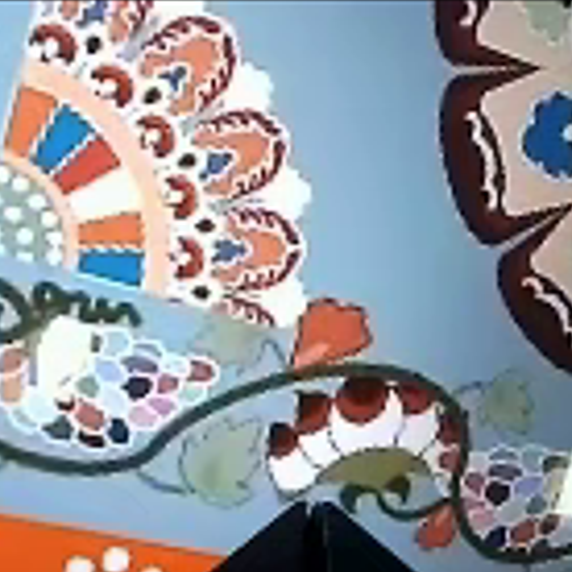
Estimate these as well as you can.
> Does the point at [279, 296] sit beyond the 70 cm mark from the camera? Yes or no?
No.
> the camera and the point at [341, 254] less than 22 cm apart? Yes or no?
No.
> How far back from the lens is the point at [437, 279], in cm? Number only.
52.7
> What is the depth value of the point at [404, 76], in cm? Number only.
51.1
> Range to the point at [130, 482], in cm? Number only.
49.5
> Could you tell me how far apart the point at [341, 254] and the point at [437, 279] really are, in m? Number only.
0.055
